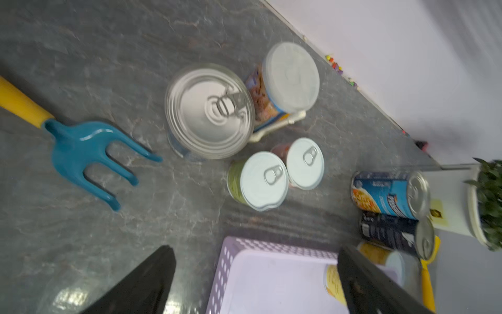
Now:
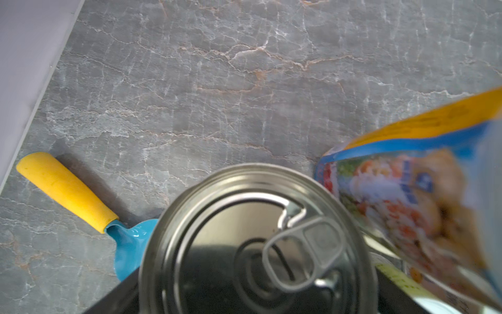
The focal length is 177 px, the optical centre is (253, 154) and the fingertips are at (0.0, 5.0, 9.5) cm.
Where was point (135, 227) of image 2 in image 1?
[75, 126]
